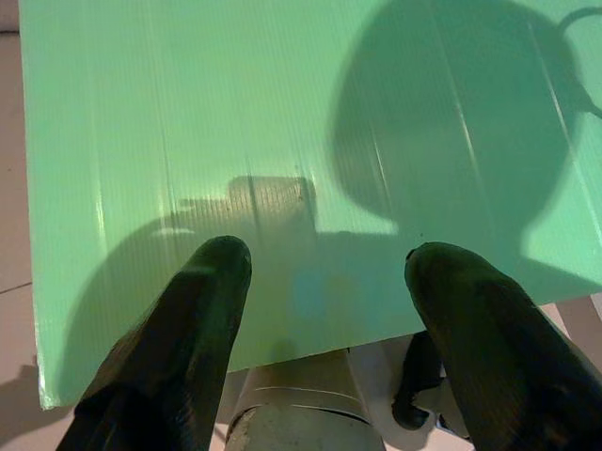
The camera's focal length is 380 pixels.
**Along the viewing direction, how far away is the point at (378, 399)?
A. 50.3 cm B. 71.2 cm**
B

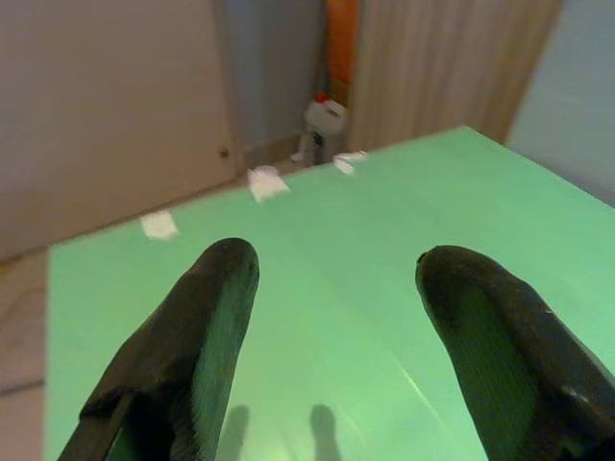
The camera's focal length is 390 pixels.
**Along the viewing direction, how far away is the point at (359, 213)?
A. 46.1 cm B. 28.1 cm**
A

